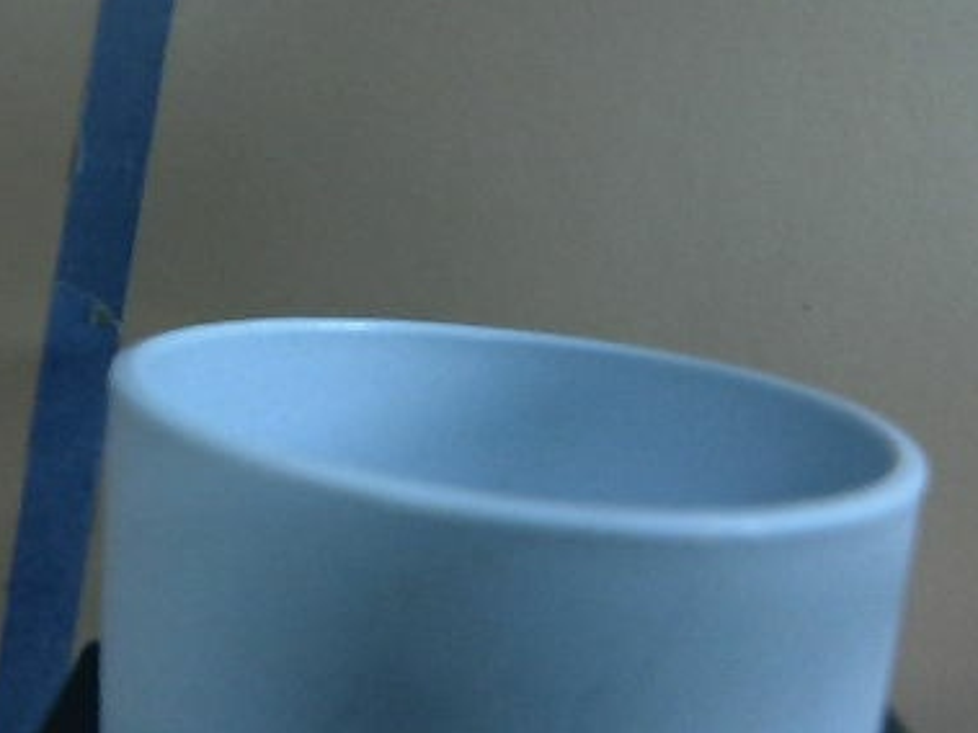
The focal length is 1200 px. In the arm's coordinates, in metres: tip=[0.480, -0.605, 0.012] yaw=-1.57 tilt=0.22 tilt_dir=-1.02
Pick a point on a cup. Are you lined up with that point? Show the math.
Cup: at (460, 589)
Going straight down, the gripper lands at: (417, 640)
Error right in the image ~ -0.012 m, ignoring height (the point only appears right of the landing spot because of the viewpoint)
Error up in the image ~ 0.028 m
Image right, in the arm's axes = (cos(yaw), sin(yaw)) = (cos(-1.57), sin(-1.57)) = (0.001, -1.000)
Image up, in the arm's axes = (-sin(yaw), cos(yaw)) = (1.000, 0.001)
Move = error right * image right + error up * image up = -0.012 * (0.001, -1.000) + 0.028 * (1.000, 0.001) = (0.028, 0.012) m
Goal = tip + move = (0.480, -0.605) + (0.028, 0.012) = (0.508, -0.593) m
Distance to move = sqrt(0.028**2 + 0.012**2) = 0.030 m
Lined up (within 0.02 m)? 0.030 >= 0.02, so no
